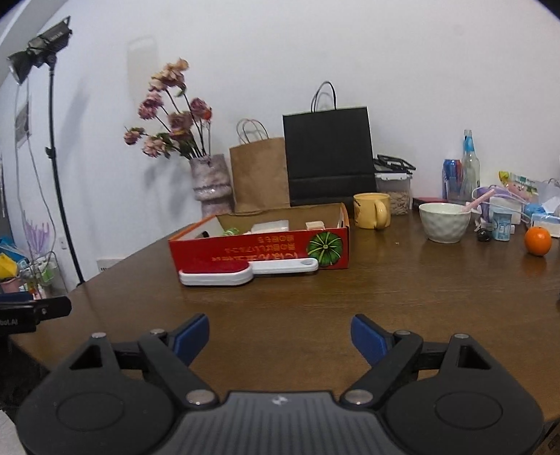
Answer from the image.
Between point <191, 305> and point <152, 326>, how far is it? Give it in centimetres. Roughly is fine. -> 7 cm.
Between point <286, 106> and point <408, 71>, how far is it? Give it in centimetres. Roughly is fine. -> 44 cm.
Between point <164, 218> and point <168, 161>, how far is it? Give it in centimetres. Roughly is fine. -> 25 cm.
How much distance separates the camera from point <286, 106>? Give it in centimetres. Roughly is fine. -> 85 cm.
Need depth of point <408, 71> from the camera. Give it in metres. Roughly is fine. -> 0.71 m.
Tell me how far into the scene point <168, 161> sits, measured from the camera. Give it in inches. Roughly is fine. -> 40 in.
